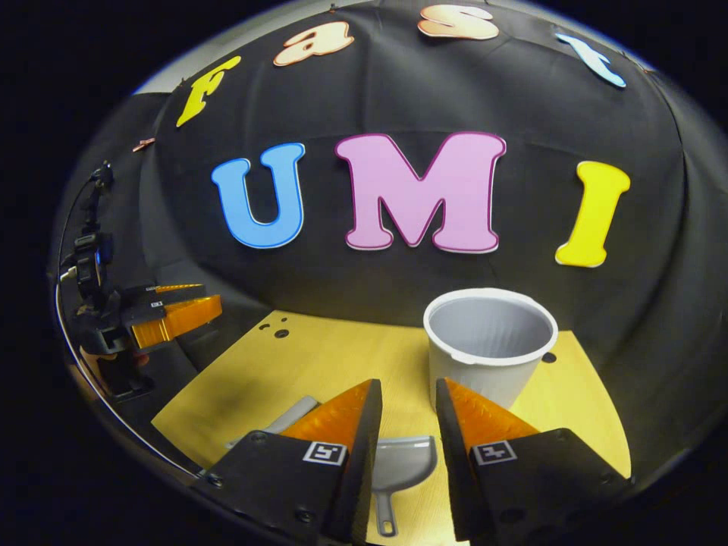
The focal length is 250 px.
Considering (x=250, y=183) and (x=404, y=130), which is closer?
(x=404, y=130)

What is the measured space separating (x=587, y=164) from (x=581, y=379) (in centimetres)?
56.5

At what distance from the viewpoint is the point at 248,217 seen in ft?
1.911

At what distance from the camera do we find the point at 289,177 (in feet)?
1.678

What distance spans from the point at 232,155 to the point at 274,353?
24.67 inches

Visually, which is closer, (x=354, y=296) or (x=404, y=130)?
(x=404, y=130)

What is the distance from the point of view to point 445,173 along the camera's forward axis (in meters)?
0.405

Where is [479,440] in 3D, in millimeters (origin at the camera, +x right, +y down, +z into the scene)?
(43, 77, 67)

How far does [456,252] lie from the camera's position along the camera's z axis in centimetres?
48.7

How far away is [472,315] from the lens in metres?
0.416

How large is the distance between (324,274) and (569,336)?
2.459 feet

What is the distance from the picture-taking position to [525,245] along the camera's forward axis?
0.430 meters

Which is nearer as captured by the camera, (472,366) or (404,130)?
(472,366)

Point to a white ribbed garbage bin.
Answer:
(489, 341)

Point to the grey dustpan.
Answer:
(401,464)

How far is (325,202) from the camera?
0.527 meters

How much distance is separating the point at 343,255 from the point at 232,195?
0.362 meters

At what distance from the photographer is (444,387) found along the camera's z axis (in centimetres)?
12.2

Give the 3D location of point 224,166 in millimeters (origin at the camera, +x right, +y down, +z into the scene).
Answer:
(-386, -315, 509)

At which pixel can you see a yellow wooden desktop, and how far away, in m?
(586, 402), 0.286 m
